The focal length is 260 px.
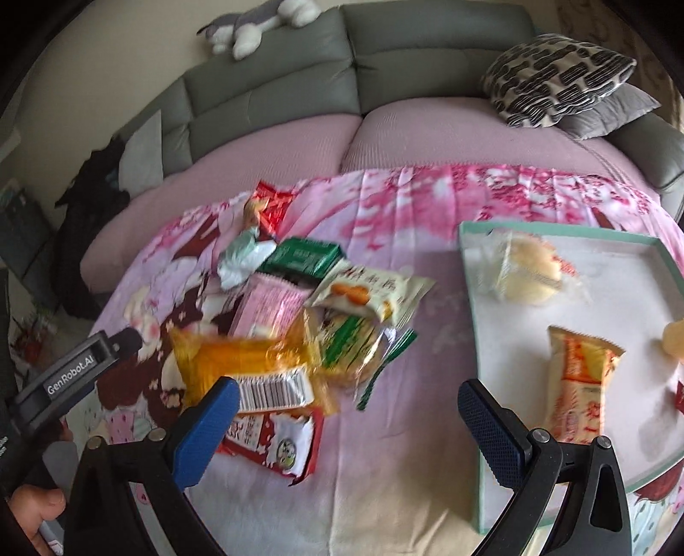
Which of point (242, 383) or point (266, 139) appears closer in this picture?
point (242, 383)

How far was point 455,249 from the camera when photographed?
0.228 metres

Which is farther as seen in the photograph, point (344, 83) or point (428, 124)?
point (344, 83)

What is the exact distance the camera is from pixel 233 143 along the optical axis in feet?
2.571

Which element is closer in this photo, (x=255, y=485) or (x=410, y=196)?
(x=255, y=485)

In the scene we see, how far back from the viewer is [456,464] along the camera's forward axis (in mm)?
128

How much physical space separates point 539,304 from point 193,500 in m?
0.321

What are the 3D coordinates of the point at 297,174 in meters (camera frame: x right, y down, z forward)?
(-0.094, -0.245, 0.455)

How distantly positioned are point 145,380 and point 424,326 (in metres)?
0.294

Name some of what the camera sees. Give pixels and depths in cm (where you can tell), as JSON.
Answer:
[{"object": "wrapped bun", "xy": [528, 274], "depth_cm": 14.4}, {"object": "orange packet", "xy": [577, 385]}, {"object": "green-rimmed tray", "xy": [513, 349], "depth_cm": 15.8}]

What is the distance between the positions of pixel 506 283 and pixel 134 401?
1.217 feet

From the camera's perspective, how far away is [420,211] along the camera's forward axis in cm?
26.8

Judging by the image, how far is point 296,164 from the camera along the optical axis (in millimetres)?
485

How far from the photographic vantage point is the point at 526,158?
308 mm

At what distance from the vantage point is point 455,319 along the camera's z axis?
18.7cm

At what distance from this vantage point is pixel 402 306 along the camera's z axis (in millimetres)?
184

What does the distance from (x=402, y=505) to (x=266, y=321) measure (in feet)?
0.525

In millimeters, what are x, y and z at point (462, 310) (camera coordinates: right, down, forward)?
(89, 7, 190)
